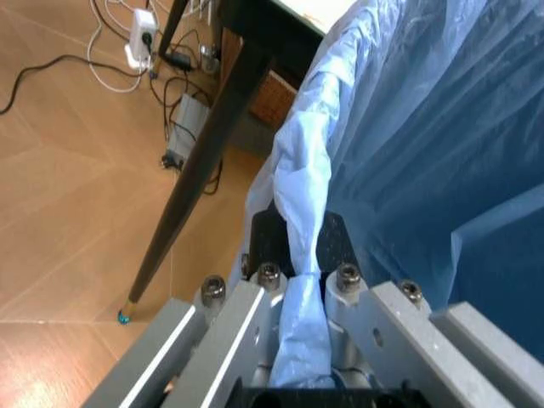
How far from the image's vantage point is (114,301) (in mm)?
762

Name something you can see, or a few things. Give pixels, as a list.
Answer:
- blue bag [306, 213]

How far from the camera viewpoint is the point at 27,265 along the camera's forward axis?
690 millimetres

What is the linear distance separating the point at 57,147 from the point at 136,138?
23.6 centimetres

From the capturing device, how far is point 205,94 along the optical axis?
4.153 ft

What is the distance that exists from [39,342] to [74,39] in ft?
2.706

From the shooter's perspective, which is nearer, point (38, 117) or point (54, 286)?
point (54, 286)

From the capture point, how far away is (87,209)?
2.671ft

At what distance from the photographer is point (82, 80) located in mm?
972

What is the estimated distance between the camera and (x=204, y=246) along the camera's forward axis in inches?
38.43

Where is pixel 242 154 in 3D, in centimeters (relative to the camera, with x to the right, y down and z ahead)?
(-13.0, -17.8, 125.3)

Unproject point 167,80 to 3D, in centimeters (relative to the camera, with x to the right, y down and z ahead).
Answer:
(-44.9, -41.1, 118.6)

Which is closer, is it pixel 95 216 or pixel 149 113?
pixel 95 216

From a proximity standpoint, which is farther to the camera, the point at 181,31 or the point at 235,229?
the point at 181,31

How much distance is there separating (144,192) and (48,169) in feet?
0.861

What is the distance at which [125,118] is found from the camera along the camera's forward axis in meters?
1.003

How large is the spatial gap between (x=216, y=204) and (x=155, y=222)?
23.7 cm

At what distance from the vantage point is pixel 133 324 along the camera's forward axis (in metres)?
0.765
